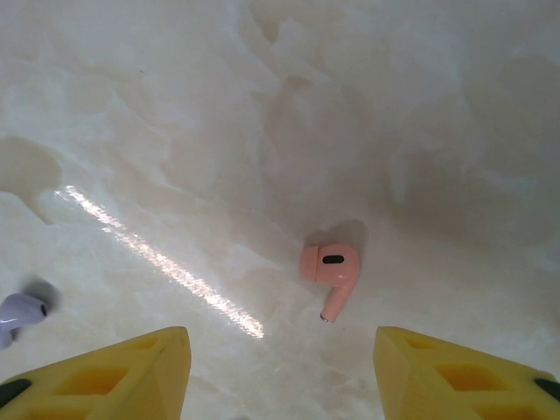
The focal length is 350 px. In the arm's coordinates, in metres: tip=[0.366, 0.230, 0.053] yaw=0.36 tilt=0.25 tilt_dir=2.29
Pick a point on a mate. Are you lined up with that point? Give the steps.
Mate: pixel (332, 272)
Going straight down, the gripper lands at: (291, 282)
Offset right in the image ≈ 0.014 m
Offset up in the image ≈ 0.010 m
Image right, in the arm's axes = (cos(yaw), sin(yaw)) = (cos(0.36), sin(0.36)) = (0.936, 0.352)
Image up, in the arm's axes = (-sin(yaw), cos(yaw)) = (-0.352, 0.936)
Move = offset right × image right + offset up × image up = 0.014 × (0.936, 0.352) + 0.010 × (-0.352, 0.936) = (0.010, 0.014) m
Target = tip + move = (0.366, 0.230) + (0.010, 0.014) = (0.376, 0.244) m
Length of the move = √(0.010² + 0.014²) = 0.017 m
Lined up (within 0.02 m)? 0.017 < 0.02, so yes
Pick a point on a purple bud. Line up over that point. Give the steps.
Purple bud: pixel (19, 310)
Going straight down, the gripper lands at: (291, 282)
Offset right in the image ≈ -0.109 m
Offset up in the image ≈ -0.012 m
Image right, in the arm's axes = (cos(yaw), sin(yaw)) = (cos(0.36), sin(0.36)) = (0.936, 0.352)
Image up, in the arm's axes = (-sin(yaw), cos(yaw)) = (-0.352, 0.936)
Move = offset right × image right + offset up × image up = -0.109 × (0.936, 0.352) + (-0.012) × (-0.352, 0.936) = (-0.098, -0.050) m
Target = tip + move = (0.366, 0.230) + (-0.098, -0.050) = (0.268, 0.180) m
Length of the move = √((-0.098)² + (-0.050)²) = 0.110 m
Lined up already (within 0.02 m)? 0.110 ≥ 0.02, so no
